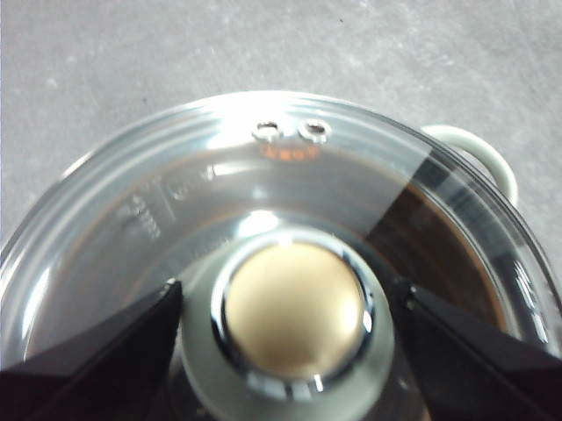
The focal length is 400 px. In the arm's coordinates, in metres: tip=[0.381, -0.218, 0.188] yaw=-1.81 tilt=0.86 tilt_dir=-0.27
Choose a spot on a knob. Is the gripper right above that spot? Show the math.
Knob: at (292, 307)
Where the gripper would land: (287, 291)
Gap right in the picture: about 0.000 m
Gap up in the picture: about -0.010 m
Picture right, in the arm's axes = (cos(yaw), sin(yaw)) = (cos(-1.81), sin(-1.81)) = (-0.237, -0.972)
Picture up, in the arm's axes = (-sin(yaw), cos(yaw)) = (0.972, -0.237)
Move = gap right * picture right + gap up * picture up = 0.000 * (-0.237, -0.972) + (-0.010) * (0.972, -0.237) = (-0.010, 0.002) m
New position = tip + move = (0.381, -0.218) + (-0.010, 0.002) = (0.371, -0.216) m
Distance to move = sqrt((-0.010)^2 + 0.002^2) = 0.010 m
Lined up (within 0.02 m)? 0.010 < 0.02, so yes
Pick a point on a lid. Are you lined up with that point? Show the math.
Lid: at (219, 174)
Where the gripper would land: (287, 291)
Gap right in the picture: about -0.034 m
Gap up in the picture: about 0.074 m
Picture right, in the arm's axes = (cos(yaw), sin(yaw)) = (cos(-1.81), sin(-1.81)) = (-0.237, -0.972)
Picture up, in the arm's axes = (-sin(yaw), cos(yaw)) = (0.972, -0.237)
Move = gap right * picture right + gap up * picture up = -0.034 * (-0.237, -0.972) + 0.074 * (0.972, -0.237) = (0.080, 0.016) m
New position = tip + move = (0.381, -0.218) + (0.080, 0.016) = (0.461, -0.202) m
Distance to move = sqrt(0.080^2 + 0.016^2) = 0.082 m
Lined up (within 0.02 m)? 0.082 >= 0.02, so no
